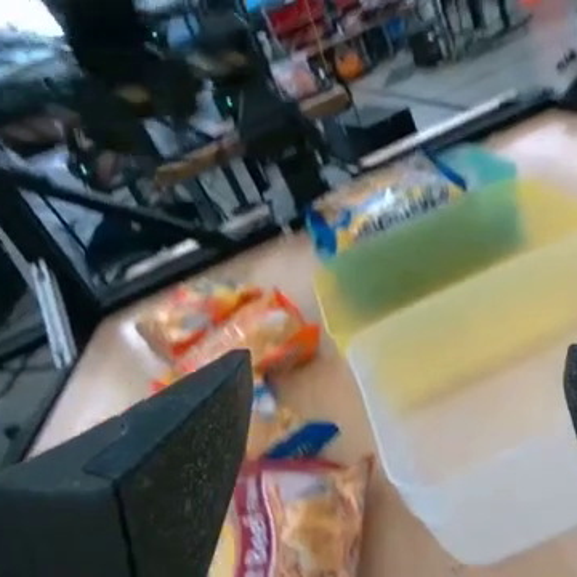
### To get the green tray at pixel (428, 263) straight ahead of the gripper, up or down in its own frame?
down

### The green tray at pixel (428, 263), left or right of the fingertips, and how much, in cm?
right 4.4 cm

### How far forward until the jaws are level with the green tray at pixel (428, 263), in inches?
around 12.3 in

